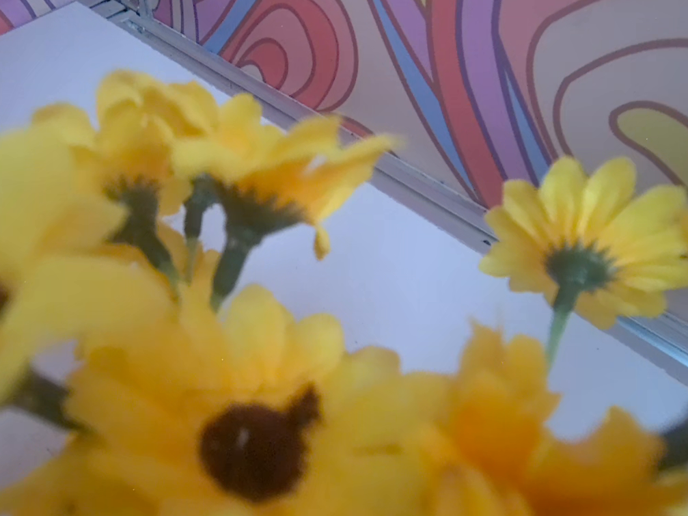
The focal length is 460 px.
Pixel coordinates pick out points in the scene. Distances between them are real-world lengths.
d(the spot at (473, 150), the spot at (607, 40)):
9.4cm
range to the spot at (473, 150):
34.8cm
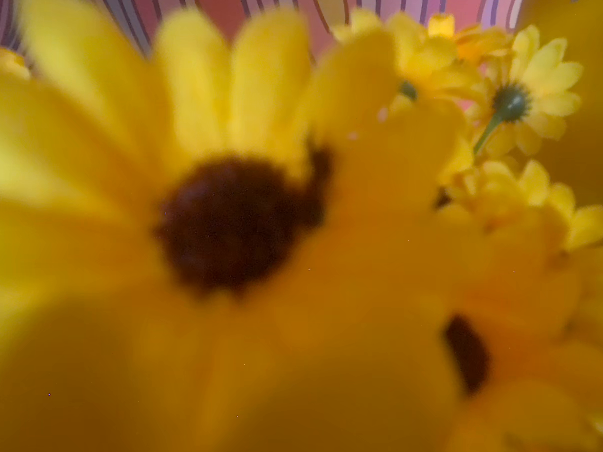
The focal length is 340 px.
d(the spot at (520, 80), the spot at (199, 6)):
31.8cm
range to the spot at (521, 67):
12.4cm
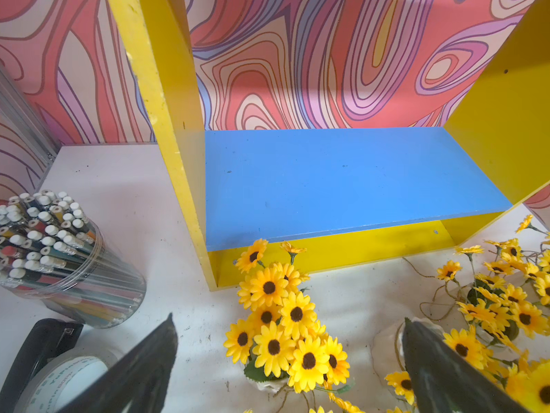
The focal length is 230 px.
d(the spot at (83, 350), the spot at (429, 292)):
53.0cm
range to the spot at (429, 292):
41.4cm
